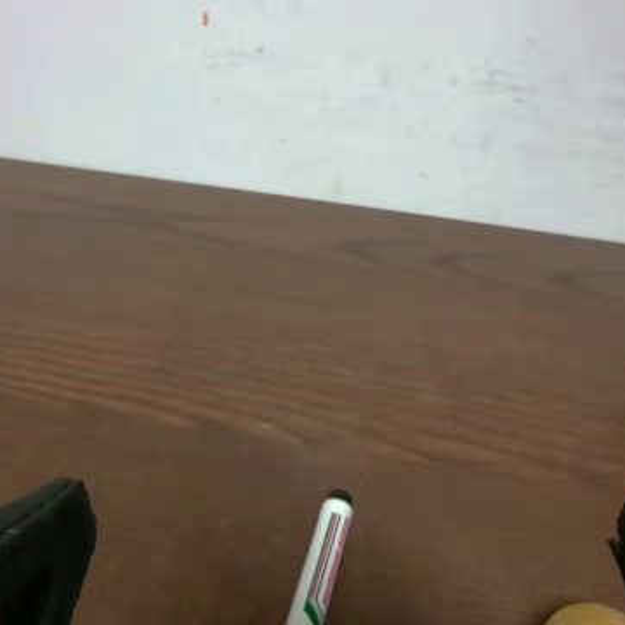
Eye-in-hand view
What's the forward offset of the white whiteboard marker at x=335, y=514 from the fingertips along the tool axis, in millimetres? 129mm
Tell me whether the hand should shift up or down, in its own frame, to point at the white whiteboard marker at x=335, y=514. down
